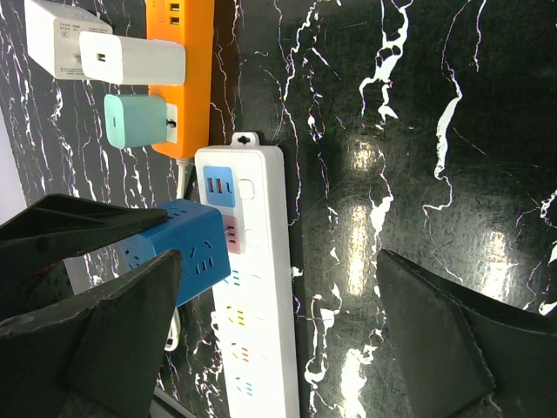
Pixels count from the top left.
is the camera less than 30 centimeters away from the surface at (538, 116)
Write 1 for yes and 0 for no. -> 1
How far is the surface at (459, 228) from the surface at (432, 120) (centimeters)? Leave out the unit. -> 7.0
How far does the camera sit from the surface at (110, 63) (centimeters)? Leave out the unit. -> 23.6
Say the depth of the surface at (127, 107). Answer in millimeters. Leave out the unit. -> 271
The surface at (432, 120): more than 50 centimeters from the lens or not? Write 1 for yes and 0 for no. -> 0
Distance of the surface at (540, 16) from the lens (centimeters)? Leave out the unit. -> 16.5
